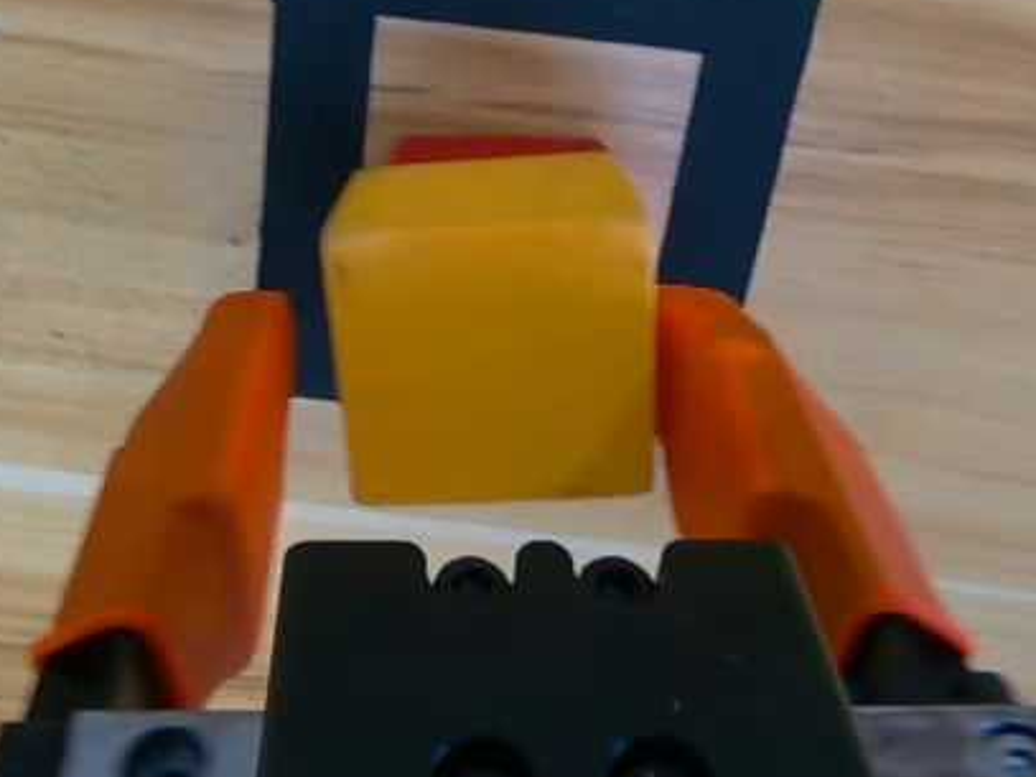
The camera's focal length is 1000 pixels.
Prompt: how wide the yellow cube located at (490, 284) is? Use centimeters. No need to be exact. Format: JSON
Response: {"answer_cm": 4}

Prompt: Give me the range from the camera to the yellow cube located at (490, 284). Use centimeters. No need to be exact. Format: JSON
Response: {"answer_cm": 12}

